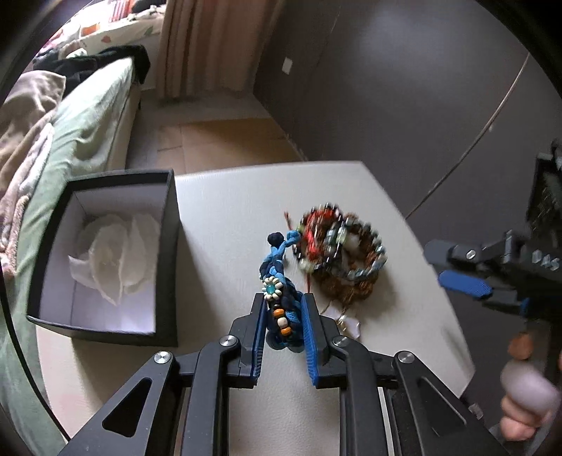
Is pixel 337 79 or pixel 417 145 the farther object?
pixel 337 79

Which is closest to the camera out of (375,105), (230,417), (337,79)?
(230,417)

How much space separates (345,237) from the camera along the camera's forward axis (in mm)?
182

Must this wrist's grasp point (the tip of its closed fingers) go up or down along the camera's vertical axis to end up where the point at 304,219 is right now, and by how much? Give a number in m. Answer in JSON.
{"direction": "up", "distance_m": 0.058}

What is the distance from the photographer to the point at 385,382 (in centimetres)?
6.1

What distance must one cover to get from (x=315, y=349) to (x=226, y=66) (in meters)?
1.574

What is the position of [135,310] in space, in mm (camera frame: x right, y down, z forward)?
(-111, 51, 130)

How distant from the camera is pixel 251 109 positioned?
1191 millimetres

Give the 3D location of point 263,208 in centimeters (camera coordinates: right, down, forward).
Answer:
(-1.9, -3.5, 21.4)

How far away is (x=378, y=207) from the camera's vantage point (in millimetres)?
262

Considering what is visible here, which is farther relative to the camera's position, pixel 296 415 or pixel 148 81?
pixel 148 81

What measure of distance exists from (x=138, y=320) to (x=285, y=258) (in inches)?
5.31

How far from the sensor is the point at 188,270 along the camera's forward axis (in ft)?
0.533

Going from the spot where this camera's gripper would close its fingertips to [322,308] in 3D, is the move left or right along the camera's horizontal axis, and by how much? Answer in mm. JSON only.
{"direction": "right", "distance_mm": 34}

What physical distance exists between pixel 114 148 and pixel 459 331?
0.874 m

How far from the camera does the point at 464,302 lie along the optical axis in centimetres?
44.6

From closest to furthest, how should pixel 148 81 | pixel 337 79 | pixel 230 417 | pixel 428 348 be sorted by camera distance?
pixel 230 417, pixel 428 348, pixel 337 79, pixel 148 81

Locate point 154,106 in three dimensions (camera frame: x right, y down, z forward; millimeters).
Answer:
(-844, -909, 1024)

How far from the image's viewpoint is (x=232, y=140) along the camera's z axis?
970 millimetres

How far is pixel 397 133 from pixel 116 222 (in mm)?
714

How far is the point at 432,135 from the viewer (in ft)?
1.438

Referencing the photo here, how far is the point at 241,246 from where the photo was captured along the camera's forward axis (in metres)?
0.187

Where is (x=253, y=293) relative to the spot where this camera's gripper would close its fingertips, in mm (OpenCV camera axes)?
(-23, 5, 37)

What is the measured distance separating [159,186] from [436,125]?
650 mm

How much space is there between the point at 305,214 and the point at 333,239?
4.4 cm

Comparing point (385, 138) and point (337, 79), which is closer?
point (385, 138)

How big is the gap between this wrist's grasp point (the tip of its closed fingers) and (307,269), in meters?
0.051
